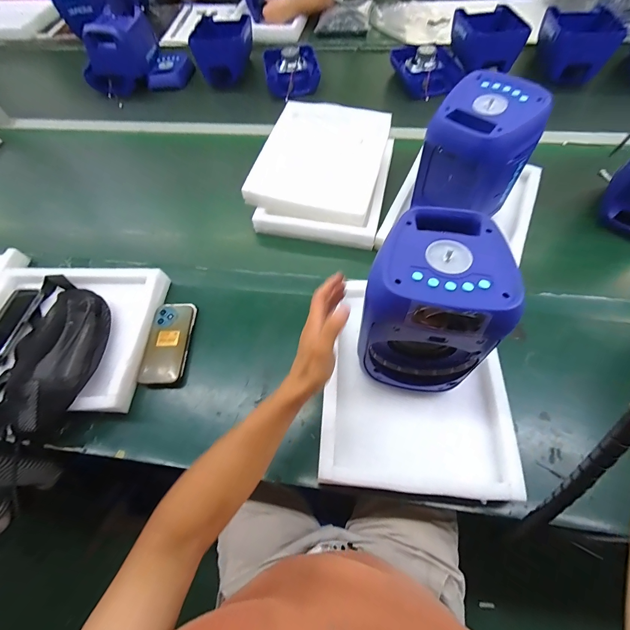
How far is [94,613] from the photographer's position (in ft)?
0.895

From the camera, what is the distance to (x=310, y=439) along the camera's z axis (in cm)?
52.7

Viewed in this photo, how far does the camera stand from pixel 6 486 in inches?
39.95

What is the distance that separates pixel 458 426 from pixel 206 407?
0.424m

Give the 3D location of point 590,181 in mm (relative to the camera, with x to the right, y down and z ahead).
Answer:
(688, -334, 782)

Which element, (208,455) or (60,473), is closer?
(208,455)

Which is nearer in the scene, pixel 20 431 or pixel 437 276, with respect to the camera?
pixel 437 276

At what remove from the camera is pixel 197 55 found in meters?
1.106

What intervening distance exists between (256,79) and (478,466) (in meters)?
1.407

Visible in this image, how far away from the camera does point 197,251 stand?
157.7 centimetres

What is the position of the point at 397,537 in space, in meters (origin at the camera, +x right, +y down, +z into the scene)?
(0.137, 0.368, 0.519)

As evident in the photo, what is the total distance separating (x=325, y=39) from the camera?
1237 millimetres

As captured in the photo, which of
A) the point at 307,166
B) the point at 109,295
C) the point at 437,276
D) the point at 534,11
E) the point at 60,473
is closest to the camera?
the point at 437,276

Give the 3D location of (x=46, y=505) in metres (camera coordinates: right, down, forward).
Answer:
(-0.975, 0.692, 1.138)

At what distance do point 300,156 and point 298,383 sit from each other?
625mm

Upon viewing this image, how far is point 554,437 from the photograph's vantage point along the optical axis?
19.91 inches

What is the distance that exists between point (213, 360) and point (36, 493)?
3.605 feet

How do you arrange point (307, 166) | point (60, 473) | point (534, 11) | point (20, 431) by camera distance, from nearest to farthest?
point (20, 431), point (307, 166), point (60, 473), point (534, 11)

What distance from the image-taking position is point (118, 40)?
1.030 m

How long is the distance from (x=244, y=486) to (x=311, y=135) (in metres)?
0.789

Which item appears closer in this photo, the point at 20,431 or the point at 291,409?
the point at 291,409

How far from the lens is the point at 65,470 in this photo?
3.749 feet

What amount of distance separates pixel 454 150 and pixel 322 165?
1.085 feet
